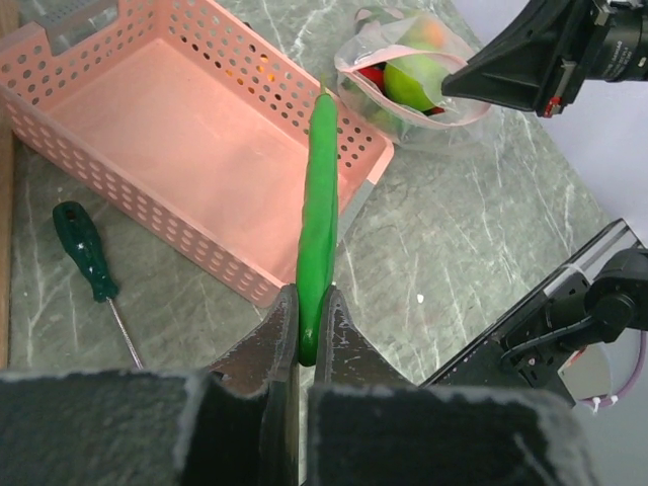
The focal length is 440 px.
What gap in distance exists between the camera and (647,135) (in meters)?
0.63

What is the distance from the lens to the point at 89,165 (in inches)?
13.53

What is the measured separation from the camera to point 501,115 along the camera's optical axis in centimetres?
69.4

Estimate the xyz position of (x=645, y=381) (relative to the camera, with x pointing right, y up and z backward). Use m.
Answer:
(0.438, -0.188, -0.575)

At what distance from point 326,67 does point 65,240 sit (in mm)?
386

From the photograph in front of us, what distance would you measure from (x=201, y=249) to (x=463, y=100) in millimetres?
269

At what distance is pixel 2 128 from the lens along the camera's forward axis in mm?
374

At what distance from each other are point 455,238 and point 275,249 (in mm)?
238

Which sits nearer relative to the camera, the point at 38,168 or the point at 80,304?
the point at 80,304

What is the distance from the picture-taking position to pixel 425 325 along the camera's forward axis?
47.6 cm

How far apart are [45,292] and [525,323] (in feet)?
1.65

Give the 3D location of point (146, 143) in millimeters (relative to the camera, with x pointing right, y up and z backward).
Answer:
(-173, 97, -431)

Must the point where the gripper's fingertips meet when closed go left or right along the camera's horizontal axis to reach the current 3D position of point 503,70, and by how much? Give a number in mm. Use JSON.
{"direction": "right", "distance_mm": 150}

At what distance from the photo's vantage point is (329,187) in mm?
169

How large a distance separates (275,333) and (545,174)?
2.274 ft

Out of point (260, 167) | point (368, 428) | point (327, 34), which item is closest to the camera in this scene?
point (368, 428)

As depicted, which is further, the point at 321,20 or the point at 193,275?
the point at 321,20

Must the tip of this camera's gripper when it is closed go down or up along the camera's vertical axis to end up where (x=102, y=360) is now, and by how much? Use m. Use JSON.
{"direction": "down", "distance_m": 0.074}

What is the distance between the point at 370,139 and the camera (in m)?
0.46

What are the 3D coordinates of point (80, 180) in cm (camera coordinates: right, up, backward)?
(-21.1, 5.4, -38.3)

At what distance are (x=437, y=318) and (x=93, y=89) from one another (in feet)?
1.40

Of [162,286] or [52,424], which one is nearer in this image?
[52,424]

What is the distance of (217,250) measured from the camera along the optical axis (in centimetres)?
34.5

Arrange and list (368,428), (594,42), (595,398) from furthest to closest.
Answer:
(595,398)
(594,42)
(368,428)

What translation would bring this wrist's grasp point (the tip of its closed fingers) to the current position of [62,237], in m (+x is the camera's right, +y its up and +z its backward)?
(-0.206, 0.023, -0.202)

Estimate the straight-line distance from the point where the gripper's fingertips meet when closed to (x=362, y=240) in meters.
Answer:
0.34

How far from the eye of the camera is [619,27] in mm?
309
